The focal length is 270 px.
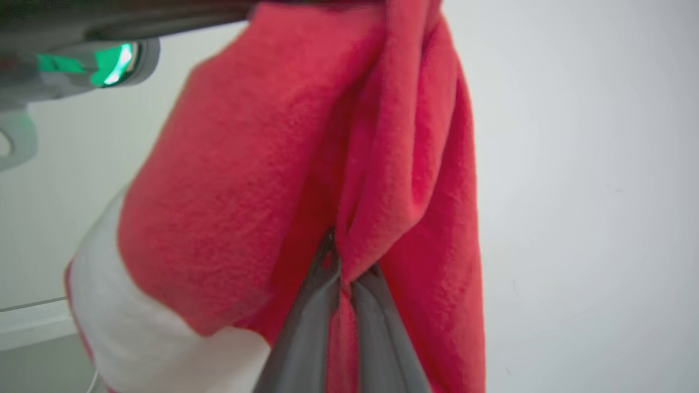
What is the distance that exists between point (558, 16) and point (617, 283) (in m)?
0.474

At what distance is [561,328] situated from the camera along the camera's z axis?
47.9cm

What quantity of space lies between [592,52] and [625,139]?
15.6cm

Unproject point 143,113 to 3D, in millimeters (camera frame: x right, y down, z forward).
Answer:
(-370, -188, 469)

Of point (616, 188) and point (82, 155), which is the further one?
point (82, 155)

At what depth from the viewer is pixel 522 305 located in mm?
466

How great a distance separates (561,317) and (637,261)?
0.155 meters

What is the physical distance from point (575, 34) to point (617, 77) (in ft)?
0.350

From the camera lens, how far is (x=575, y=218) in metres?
0.465

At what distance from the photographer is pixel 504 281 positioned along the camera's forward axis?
45.7 cm

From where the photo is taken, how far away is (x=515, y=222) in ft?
1.475

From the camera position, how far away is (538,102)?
1.445ft

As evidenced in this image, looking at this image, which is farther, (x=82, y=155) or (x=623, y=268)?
(x=82, y=155)

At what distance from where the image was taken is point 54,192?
1.627 ft

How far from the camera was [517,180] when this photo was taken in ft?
1.449

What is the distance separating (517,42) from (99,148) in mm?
761

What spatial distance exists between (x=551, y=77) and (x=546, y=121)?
3.48 inches

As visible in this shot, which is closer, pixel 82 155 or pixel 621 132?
pixel 621 132

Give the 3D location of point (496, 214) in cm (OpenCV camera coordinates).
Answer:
(24.5, -0.5, 44.2)

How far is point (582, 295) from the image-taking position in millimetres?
467

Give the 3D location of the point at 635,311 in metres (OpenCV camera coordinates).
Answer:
(0.467, 0.155, 0.406)
